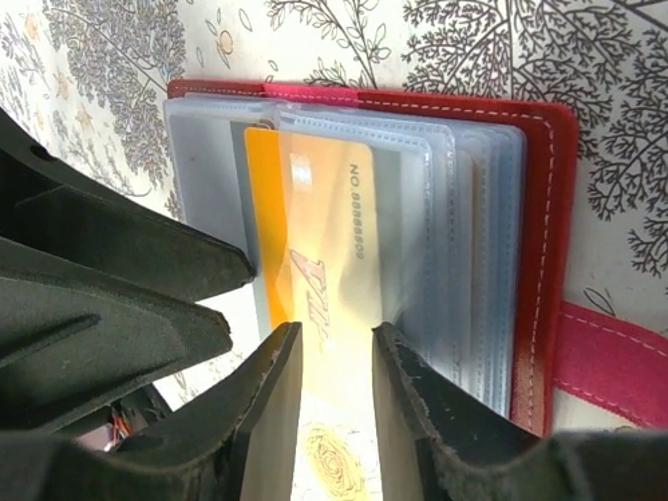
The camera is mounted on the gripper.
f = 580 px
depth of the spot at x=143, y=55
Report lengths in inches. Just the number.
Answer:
9.4
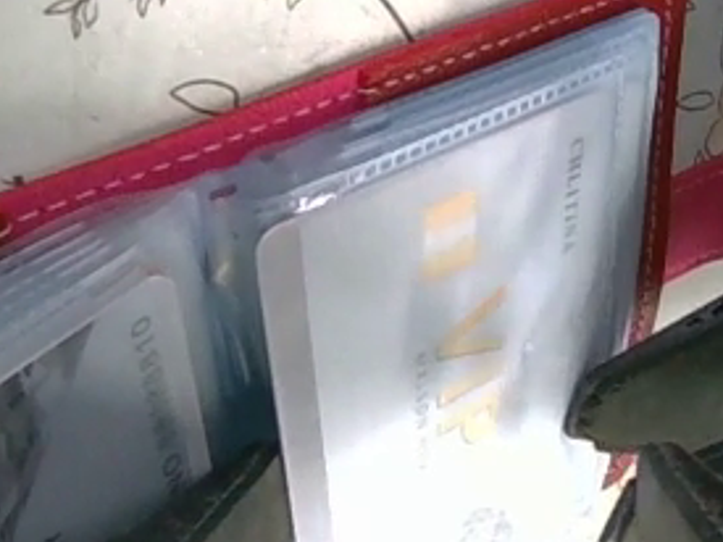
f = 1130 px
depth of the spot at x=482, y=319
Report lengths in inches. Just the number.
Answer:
6.2
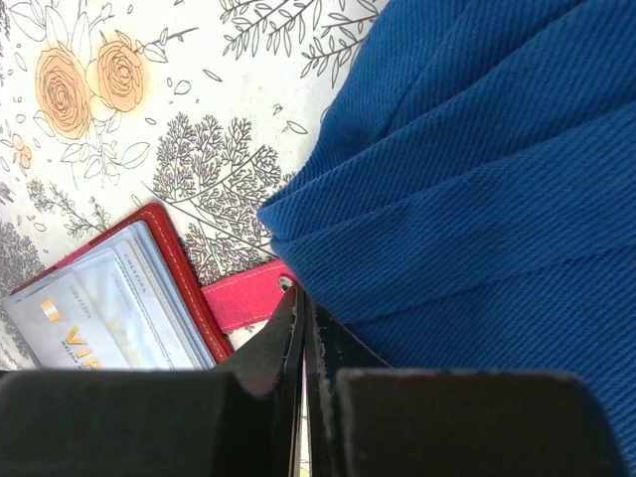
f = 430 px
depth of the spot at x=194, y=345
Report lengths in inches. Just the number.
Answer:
7.2
